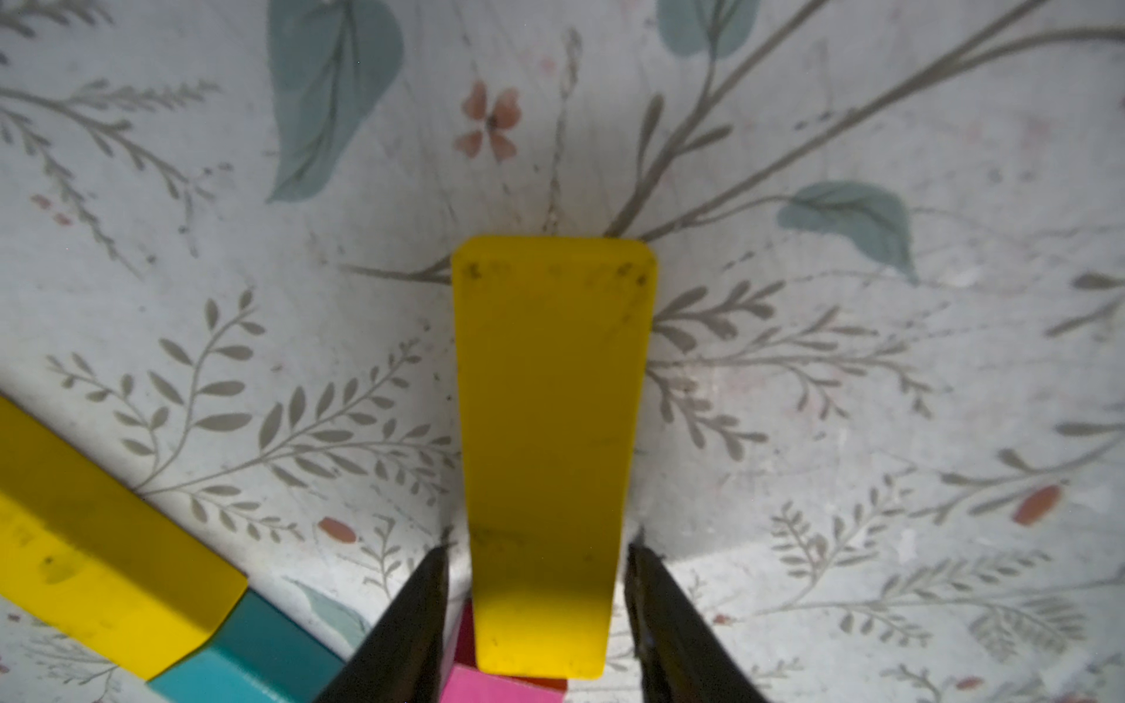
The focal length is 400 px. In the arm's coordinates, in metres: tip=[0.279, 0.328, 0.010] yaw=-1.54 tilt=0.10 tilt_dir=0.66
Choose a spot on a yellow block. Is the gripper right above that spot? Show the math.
Yellow block: at (545, 596)
Going straight down, the gripper lands at: (549, 569)
Error right in the picture ≈ 0.000 m
Error up in the picture ≈ 0.008 m, ignoring height (the point only appears below the landing spot because of the viewpoint)
Picture right, in the arm's axes = (cos(yaw), sin(yaw)) = (cos(-1.54), sin(-1.54)) = (0.031, -1.000)
Picture up, in the arm's axes = (-sin(yaw), cos(yaw)) = (1.000, 0.031)
Move = error right × picture right + error up × picture up = 0.000 × (0.031, -1.000) + 0.008 × (1.000, 0.031) = (0.008, 0.000) m
Goal = tip + move = (0.279, 0.328) + (0.008, 0.000) = (0.287, 0.328) m
Length of the move = √(0.008² + 0.000²) = 0.008 m
Lined up (within 0.02 m)? 0.008 < 0.02, so yes
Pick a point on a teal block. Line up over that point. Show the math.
Teal block: at (263, 660)
Going straight down, the gripper lands at: (549, 569)
Error right in the picture ≈ -0.072 m
Error up in the picture ≈ -0.025 m
Picture right, in the arm's axes = (cos(yaw), sin(yaw)) = (cos(-1.54), sin(-1.54)) = (0.031, -1.000)
Picture up, in the arm's axes = (-sin(yaw), cos(yaw)) = (1.000, 0.031)
Move = error right × picture right + error up × picture up = -0.072 × (0.031, -1.000) + (-0.025) × (1.000, 0.031) = (-0.027, 0.071) m
Goal = tip + move = (0.279, 0.328) + (-0.027, 0.071) = (0.252, 0.399) m
Length of the move = √((-0.027)² + 0.071²) = 0.076 m
Lined up to begin with (within 0.02 m)? 0.076 ≥ 0.02, so no
